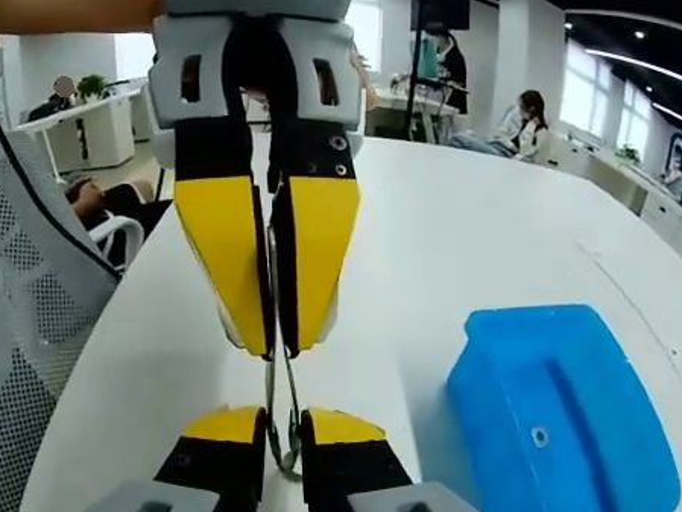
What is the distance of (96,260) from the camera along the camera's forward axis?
0.206 metres

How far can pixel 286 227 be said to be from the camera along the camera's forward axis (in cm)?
8.8

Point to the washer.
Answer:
(539, 436)

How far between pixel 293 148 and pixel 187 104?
0.037 m

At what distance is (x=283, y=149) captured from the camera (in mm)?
91

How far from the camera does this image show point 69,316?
0.179 m

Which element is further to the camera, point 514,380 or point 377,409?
point 514,380

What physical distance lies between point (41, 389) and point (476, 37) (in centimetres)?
512.5

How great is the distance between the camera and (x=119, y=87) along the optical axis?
306.6cm

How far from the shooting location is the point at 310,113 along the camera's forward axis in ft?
0.316

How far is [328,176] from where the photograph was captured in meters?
0.091

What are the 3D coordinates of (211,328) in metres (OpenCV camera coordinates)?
(-0.086, 0.049, 0.199)

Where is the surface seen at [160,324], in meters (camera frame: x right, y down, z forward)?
(-0.123, 0.048, 0.192)

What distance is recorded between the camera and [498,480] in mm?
111

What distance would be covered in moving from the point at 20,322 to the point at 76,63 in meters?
5.027

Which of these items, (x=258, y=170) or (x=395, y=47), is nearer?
(x=258, y=170)

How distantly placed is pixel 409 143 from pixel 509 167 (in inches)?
10.47

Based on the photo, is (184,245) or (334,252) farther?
(184,245)
